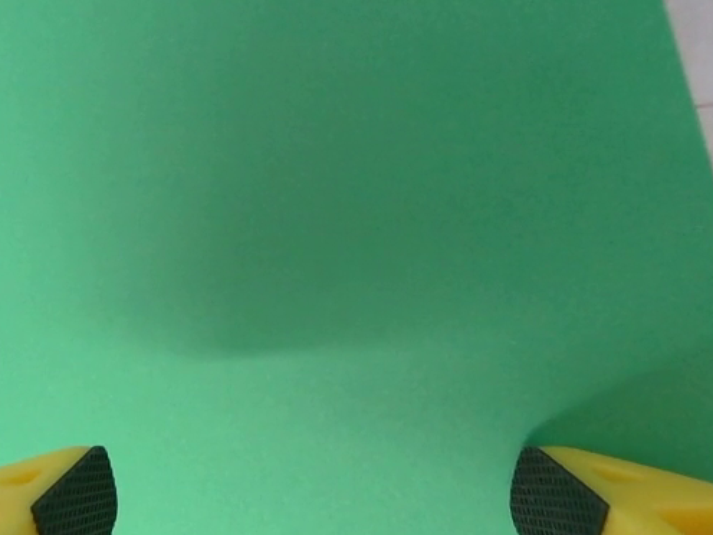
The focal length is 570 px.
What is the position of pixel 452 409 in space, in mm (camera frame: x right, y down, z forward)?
(15, 23, 94)

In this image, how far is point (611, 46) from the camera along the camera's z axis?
0.070 m

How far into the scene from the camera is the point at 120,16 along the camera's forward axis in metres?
0.087

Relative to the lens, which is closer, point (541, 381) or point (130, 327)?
point (541, 381)

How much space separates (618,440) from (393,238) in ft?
0.146

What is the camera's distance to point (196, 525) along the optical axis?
0.413 ft

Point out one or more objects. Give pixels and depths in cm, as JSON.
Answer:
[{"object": "green sheet", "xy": [285, 173], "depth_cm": 8.7}]

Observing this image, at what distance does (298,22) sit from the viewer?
7.8 centimetres

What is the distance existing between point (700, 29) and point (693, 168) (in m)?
0.016

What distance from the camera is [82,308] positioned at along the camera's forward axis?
0.368 ft

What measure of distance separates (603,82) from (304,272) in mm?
50

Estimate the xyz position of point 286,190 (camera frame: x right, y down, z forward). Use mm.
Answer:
(-11, -12, 88)

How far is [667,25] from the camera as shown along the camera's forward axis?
0.067 meters

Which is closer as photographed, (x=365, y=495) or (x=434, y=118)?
(x=434, y=118)

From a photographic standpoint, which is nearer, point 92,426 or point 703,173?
point 703,173

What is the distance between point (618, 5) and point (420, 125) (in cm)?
2.7

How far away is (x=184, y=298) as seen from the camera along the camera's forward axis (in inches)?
4.02

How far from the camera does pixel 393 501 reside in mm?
105
